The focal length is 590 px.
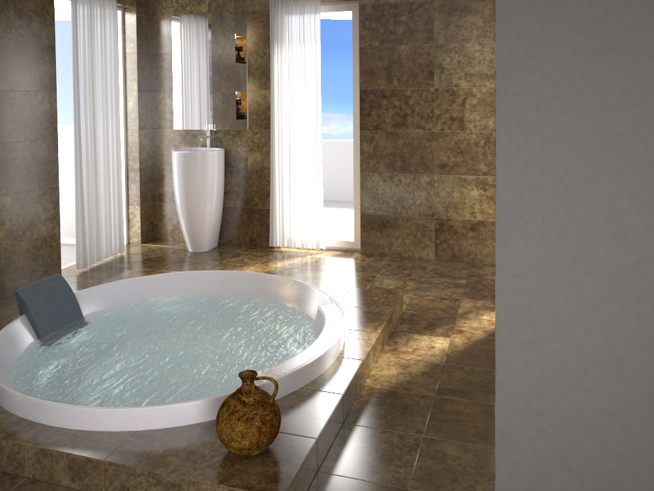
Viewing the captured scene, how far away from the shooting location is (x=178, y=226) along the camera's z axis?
5.73m

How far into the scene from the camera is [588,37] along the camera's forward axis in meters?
0.91

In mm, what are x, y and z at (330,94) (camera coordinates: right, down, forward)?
(97, -5062, 19510)

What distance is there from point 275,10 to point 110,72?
151 centimetres

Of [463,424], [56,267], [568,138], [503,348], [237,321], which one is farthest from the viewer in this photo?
[56,267]

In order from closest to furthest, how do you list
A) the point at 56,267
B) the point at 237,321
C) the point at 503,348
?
the point at 503,348
the point at 237,321
the point at 56,267

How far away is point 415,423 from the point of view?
2.70 metres

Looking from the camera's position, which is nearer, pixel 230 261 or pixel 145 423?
pixel 145 423

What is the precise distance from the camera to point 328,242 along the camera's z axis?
5398 millimetres

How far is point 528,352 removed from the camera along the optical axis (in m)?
1.07

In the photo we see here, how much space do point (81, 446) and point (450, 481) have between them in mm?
1331

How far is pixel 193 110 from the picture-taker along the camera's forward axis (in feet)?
17.7

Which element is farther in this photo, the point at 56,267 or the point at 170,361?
the point at 56,267

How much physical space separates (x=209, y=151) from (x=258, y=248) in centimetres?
99

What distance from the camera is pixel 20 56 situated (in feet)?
13.2

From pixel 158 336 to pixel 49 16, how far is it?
8.49 feet

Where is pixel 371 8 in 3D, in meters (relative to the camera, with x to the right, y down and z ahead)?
(0.37, -1.96, 4.65)

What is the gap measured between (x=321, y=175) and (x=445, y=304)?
171 cm

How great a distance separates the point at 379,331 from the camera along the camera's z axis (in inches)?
130

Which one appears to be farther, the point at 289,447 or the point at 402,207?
the point at 402,207

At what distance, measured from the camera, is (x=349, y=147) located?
7672mm

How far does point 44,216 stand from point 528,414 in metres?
4.21

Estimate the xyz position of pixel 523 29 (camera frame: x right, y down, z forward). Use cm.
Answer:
(33, -35, 93)
